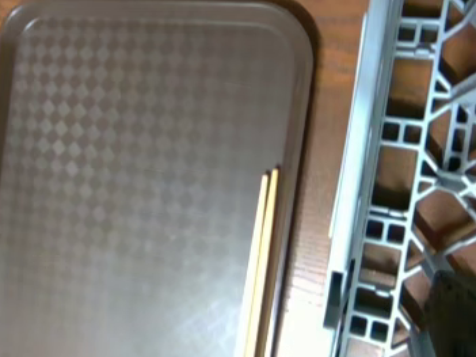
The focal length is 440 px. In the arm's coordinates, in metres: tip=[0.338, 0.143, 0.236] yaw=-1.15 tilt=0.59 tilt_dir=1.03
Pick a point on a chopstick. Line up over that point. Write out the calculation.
Chopstick: at (251, 342)
Spot straight below the gripper: (323, 212)
Gap right in the picture ≈ -0.054 m
Gap up in the picture ≈ -0.102 m
Picture right, in the arm's axes = (cos(yaw), sin(yaw)) = (cos(-1.15), sin(-1.15)) = (0.408, -0.913)
Picture up, in the arm's axes = (-sin(yaw), cos(yaw)) = (0.913, 0.408)
Move = gap right × picture right + gap up × picture up = -0.054 × (0.408, -0.913) + (-0.102) × (0.913, 0.408) = (-0.115, 0.008) m
New position = tip + move = (0.338, 0.143) + (-0.115, 0.008) = (0.223, 0.151) m
Length of the move = √((-0.115)² + 0.008²) = 0.115 m
Lined up already (within 0.02 m)? 0.115 ≥ 0.02, so no
